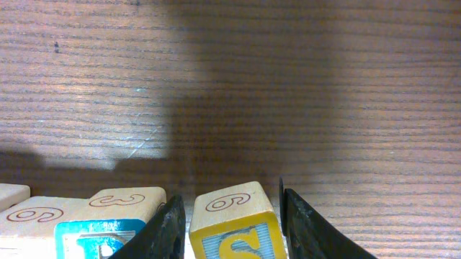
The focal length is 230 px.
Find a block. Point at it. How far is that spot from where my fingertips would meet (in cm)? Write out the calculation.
Where the fingertips would meet: at (227, 214), depth: about 9.5 cm
Block: at (234, 229), depth: about 7.6 cm
Ahead = object depth - fingertip depth = 7.6 - 9.5 = -1.9 cm
Right of the fingertips: about 0.2 cm
Down from the fingertips: about -0.2 cm
Distance = sqrt(ahead^2 + right^2 + down^2) = sqrt((-1.9)^2 + 0.2^2 + (-0.2)^2) = 1.9 cm
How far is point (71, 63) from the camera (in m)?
0.098
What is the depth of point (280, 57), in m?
0.102
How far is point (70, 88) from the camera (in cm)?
9.8
